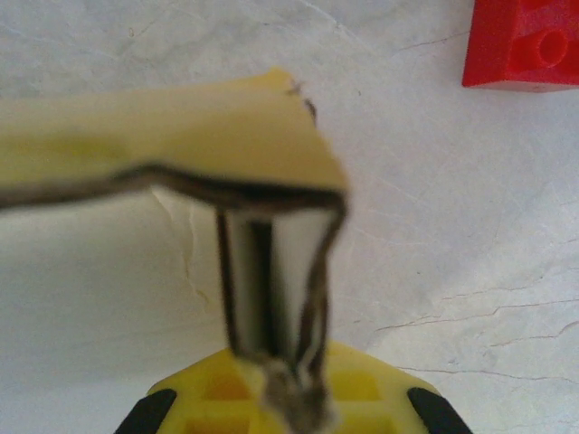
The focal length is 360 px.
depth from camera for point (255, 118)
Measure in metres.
0.106 metres.
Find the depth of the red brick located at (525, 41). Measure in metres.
0.095 metres.
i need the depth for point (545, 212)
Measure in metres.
0.131 metres.
